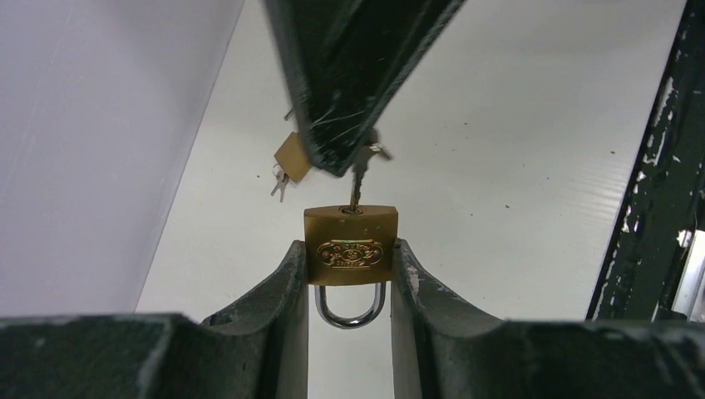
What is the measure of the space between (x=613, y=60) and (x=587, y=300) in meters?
0.237

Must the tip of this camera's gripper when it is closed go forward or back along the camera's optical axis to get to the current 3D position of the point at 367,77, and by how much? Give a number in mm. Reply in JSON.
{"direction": "back", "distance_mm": 40}

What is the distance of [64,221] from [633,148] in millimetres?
805

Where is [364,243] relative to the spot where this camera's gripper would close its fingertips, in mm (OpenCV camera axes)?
(4, -3, -13)

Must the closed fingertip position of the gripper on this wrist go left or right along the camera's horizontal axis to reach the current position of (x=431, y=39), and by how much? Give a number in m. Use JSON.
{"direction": "right", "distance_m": 0.024}

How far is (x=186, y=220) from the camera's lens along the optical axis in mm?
678

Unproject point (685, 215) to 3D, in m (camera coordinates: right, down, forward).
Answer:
(0.276, 0.013, 0.301)

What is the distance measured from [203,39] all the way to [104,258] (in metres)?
0.461

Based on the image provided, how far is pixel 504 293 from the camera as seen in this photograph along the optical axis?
0.364 meters

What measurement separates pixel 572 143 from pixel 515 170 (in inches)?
2.33

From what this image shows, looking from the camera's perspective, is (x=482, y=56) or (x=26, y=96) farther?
(x=26, y=96)

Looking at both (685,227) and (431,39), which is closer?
(431,39)

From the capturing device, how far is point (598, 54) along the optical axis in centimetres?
36.2

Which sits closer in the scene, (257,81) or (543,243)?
(543,243)

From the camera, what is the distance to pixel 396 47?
10.7 cm

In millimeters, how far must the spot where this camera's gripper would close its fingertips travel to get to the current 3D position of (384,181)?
320

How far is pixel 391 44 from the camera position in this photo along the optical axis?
106 millimetres

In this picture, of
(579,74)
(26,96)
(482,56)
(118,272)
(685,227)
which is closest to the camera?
(685,227)

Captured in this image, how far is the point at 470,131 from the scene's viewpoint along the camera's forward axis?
41.8cm

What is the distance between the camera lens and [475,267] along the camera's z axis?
0.385 meters

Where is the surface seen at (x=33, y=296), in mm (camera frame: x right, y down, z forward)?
(-541, 159, 593)

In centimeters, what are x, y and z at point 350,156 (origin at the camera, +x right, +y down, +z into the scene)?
(-0.3, -1.5, 11.9)

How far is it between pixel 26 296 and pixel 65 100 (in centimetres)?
32.7

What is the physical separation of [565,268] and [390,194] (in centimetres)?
20.9

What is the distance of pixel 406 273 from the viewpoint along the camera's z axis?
105mm

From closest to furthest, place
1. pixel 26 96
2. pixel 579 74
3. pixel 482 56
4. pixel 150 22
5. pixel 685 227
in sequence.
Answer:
pixel 685 227, pixel 579 74, pixel 482 56, pixel 26 96, pixel 150 22

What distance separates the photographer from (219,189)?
0.645 meters
